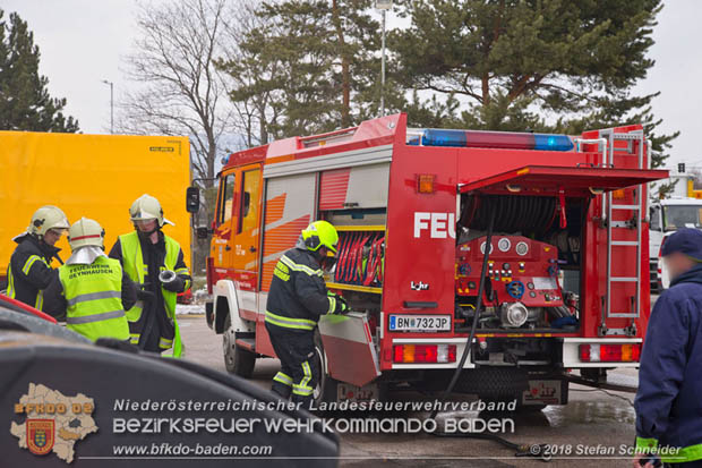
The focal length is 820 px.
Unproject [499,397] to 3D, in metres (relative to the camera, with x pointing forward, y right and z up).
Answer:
(7.73, 1.41, -1.54)

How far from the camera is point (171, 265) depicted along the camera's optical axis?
655 cm

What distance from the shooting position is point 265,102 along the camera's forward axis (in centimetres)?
3381

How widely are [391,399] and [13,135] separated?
7.12 metres

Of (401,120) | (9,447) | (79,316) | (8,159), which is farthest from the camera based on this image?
(8,159)

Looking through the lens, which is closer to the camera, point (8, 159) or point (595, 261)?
point (595, 261)

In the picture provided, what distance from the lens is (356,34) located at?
29172mm

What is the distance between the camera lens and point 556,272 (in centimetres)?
736

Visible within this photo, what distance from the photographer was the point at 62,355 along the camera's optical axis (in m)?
1.84

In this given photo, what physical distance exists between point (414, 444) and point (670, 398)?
12.6 feet

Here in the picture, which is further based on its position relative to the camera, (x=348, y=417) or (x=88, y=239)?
(x=348, y=417)

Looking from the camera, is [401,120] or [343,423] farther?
[343,423]

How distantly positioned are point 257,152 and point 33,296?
4.05 m

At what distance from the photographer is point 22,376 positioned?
1.82m

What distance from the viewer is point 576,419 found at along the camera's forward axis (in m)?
8.30

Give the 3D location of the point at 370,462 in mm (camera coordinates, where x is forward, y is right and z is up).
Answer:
(6465, 157, -1807)

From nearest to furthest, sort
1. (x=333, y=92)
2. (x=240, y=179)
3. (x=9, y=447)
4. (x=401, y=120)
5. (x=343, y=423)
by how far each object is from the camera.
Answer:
(x=9, y=447)
(x=401, y=120)
(x=343, y=423)
(x=240, y=179)
(x=333, y=92)

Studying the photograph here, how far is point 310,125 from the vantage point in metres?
29.2

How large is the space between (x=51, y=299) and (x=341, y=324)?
8.61 ft

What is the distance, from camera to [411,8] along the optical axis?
23266 mm

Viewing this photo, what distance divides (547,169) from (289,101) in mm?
23521

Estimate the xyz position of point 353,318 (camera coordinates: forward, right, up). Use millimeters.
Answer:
(7031, 24, -730)

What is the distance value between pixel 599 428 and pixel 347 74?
22.3 m
